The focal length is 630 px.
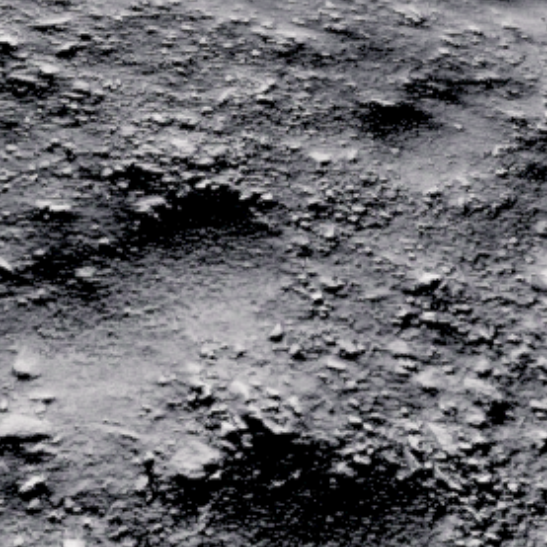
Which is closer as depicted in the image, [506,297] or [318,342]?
[318,342]

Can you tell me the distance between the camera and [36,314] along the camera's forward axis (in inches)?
73.9

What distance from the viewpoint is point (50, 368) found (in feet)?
5.83

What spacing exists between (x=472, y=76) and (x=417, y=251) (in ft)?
5.43

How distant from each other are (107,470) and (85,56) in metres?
2.01

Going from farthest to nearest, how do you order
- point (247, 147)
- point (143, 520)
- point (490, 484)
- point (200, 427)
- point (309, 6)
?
point (309, 6) → point (247, 147) → point (490, 484) → point (200, 427) → point (143, 520)

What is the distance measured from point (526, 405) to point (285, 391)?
2.63ft

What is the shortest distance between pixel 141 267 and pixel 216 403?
55 cm

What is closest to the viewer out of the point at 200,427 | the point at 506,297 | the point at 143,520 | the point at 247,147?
the point at 143,520

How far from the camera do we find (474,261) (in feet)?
8.40

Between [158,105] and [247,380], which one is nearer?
[247,380]

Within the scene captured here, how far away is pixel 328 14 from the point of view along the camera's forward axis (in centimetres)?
376

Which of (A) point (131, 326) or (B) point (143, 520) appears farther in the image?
(A) point (131, 326)

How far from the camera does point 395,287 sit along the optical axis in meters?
2.35

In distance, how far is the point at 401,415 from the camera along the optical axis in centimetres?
199

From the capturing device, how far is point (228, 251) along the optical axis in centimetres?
225

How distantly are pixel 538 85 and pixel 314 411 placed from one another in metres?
2.79

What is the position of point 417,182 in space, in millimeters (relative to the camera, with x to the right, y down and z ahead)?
(621, -412, 2822)

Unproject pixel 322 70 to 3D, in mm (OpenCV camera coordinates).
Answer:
(249, -1084, 3291)

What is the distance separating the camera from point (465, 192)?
9.38 ft

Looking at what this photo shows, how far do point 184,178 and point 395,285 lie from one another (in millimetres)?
900

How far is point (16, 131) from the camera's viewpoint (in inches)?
94.0

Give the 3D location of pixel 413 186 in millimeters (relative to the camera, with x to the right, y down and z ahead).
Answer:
(597, -390, 2794)
